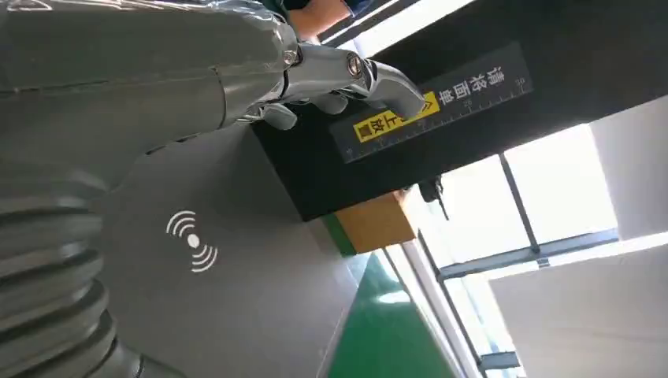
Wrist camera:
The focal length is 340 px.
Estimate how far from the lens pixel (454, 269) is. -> 253.6 cm.
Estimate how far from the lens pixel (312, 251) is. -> 45.0 cm.
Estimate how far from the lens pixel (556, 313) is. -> 206.1 cm.
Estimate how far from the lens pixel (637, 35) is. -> 27.5 cm.
